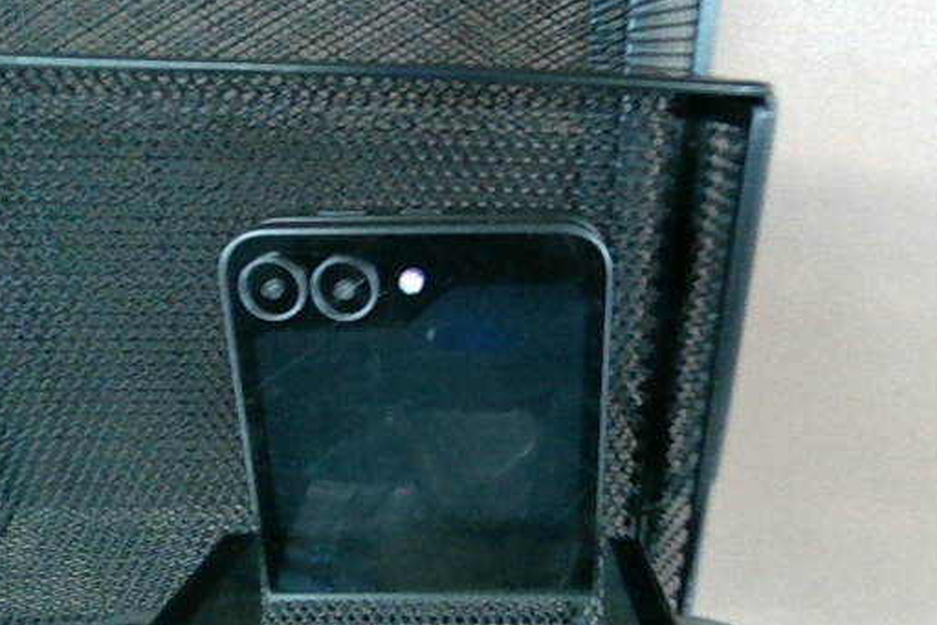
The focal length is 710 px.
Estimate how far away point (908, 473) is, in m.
0.32
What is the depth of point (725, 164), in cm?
12.4
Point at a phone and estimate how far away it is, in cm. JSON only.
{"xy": [420, 358], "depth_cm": 13.4}
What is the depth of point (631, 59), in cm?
20.4
